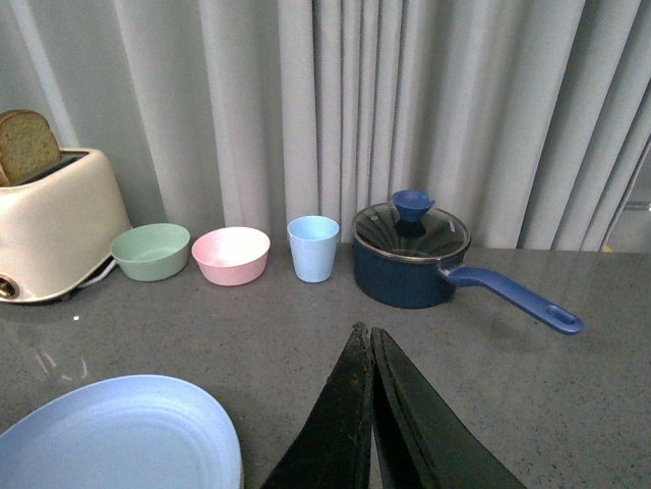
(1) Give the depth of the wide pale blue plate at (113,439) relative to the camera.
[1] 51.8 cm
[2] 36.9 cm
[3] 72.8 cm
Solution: 2
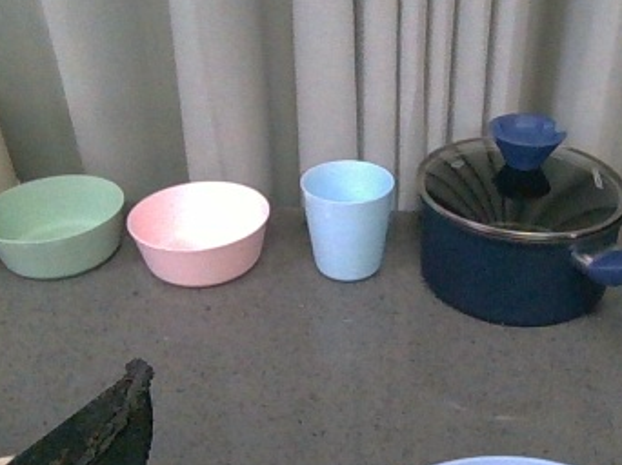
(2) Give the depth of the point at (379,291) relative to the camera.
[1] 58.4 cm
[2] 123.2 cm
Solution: 1
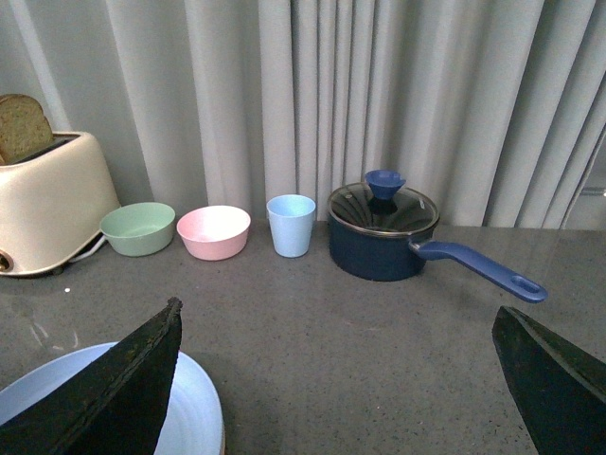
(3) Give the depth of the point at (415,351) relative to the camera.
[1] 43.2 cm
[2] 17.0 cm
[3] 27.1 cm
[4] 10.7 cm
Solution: 1
